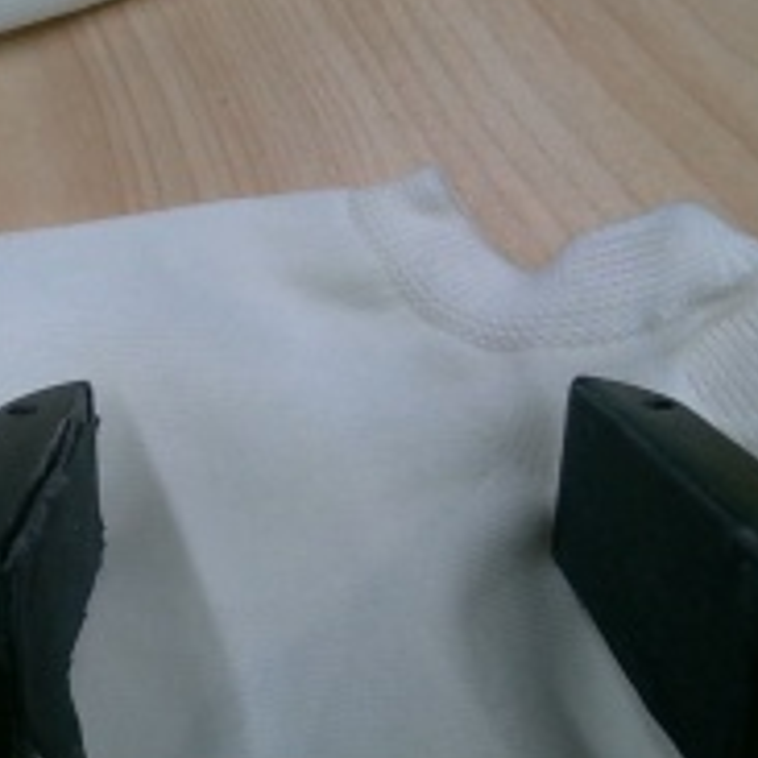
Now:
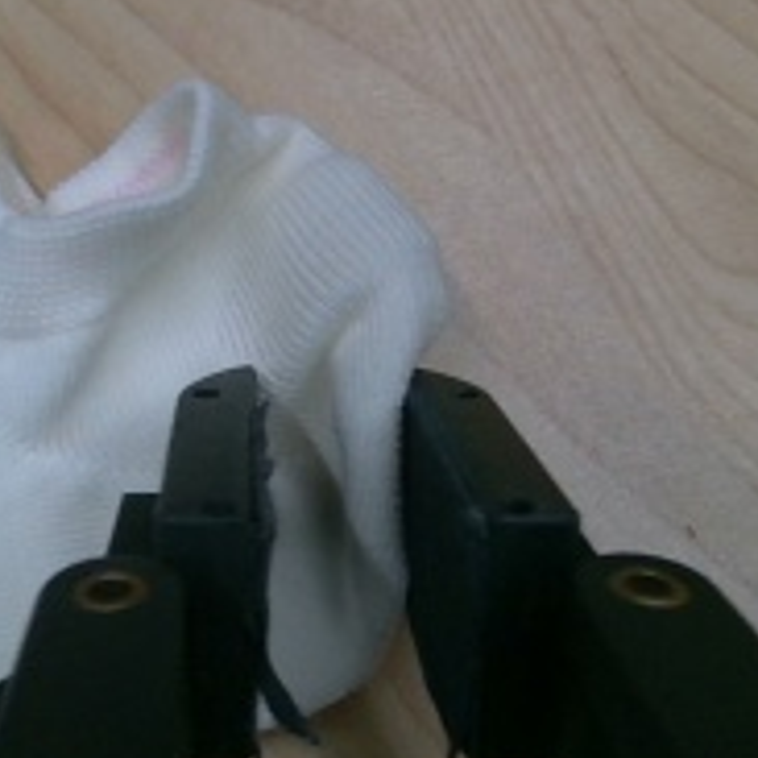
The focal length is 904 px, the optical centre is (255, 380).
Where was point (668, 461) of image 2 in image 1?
out of view
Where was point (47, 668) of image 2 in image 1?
on the gripper
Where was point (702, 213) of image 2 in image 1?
out of view
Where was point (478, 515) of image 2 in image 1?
on the gripper
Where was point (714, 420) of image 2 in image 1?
out of view
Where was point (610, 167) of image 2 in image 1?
out of view
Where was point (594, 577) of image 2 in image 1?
on the gripper
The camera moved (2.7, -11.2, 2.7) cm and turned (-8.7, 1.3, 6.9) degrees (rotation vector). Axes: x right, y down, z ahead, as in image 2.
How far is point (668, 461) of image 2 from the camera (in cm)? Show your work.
In image 1: out of view, so can't triangulate
Depth by eye ≈ 11.4 cm
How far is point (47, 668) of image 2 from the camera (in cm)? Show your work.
In image 1: it moves with the camera, so can't triangulate
Depth by eye ≈ 5.8 cm
